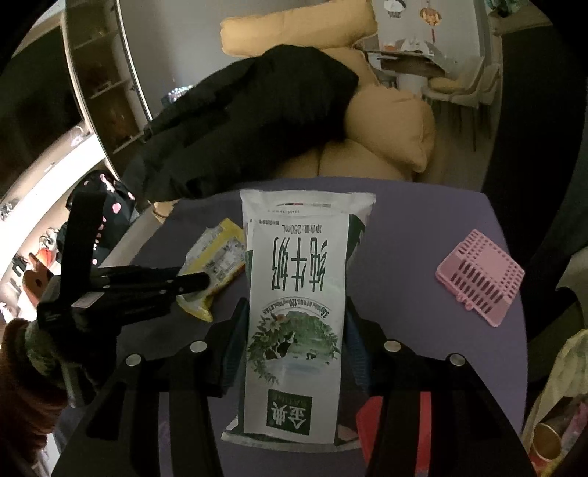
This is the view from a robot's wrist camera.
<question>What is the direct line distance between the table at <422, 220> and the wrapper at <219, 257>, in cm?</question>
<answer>23.2</answer>
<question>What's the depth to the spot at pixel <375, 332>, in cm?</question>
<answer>9.1</answer>
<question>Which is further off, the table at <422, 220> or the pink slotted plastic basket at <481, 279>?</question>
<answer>table</answer>
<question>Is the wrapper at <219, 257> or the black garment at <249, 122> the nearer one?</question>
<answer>wrapper</answer>
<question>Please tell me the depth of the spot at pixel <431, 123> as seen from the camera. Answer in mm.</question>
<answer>313</answer>
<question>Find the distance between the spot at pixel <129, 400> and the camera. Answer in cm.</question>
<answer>4.6</answer>
